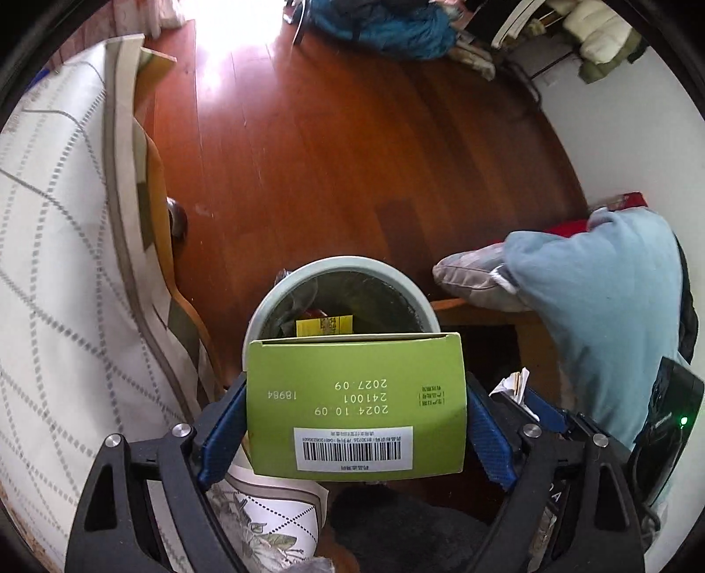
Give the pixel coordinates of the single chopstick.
I don't see any single chopstick in this image.
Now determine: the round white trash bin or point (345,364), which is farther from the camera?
It's the round white trash bin.
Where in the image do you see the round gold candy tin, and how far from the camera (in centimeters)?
No round gold candy tin in view, so I can't say.
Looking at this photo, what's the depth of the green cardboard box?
It's about 9cm away.
